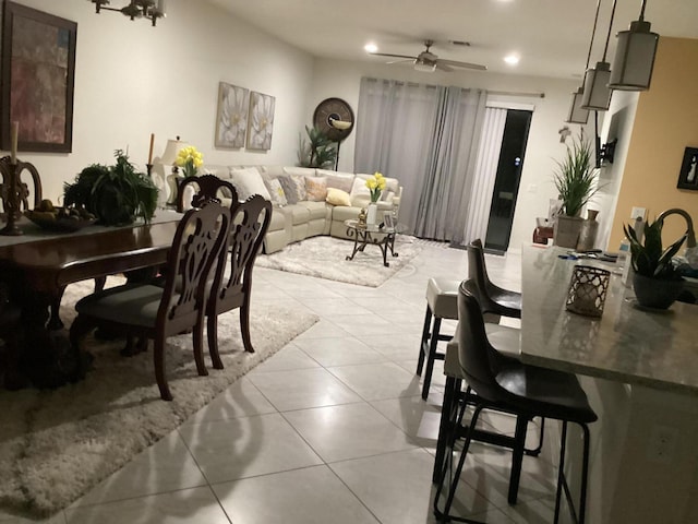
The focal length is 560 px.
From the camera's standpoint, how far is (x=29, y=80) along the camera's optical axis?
405 centimetres

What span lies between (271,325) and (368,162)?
560cm

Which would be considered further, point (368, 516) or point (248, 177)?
point (248, 177)

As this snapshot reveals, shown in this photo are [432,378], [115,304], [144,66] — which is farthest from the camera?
[144,66]

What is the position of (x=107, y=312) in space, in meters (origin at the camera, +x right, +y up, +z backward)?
(-1.12, -0.23, -2.61)

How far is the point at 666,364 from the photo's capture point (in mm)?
1455

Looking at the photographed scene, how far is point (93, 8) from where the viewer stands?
4.45 metres

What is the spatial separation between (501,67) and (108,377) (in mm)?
6759

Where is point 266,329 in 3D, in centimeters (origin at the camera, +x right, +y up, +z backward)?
(-56, -46, -383)

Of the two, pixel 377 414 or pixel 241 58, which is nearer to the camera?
pixel 377 414

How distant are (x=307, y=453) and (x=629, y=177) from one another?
11.2ft

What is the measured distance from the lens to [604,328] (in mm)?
1753

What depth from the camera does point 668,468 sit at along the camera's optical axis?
1477 mm

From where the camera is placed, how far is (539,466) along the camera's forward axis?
256 centimetres

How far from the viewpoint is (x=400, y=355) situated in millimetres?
3752

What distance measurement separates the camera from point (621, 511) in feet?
5.01

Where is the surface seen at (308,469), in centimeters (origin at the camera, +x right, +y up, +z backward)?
(-17, -84, -229)

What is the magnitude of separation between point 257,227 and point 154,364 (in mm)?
922

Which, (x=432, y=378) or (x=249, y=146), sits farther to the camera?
(x=249, y=146)

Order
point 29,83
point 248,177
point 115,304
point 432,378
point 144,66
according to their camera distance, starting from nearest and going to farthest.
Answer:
point 115,304, point 432,378, point 29,83, point 144,66, point 248,177

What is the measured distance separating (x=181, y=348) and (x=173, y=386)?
55 cm

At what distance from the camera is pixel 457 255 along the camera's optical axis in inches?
309

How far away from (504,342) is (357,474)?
2.66 feet
